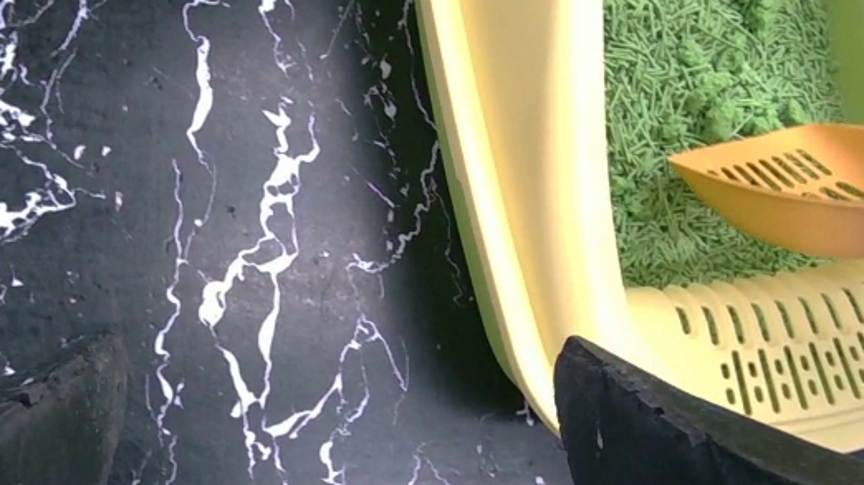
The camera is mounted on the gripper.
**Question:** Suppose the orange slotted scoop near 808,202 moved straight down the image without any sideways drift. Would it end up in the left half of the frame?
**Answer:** no

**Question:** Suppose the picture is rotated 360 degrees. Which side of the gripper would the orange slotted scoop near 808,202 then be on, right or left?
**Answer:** right

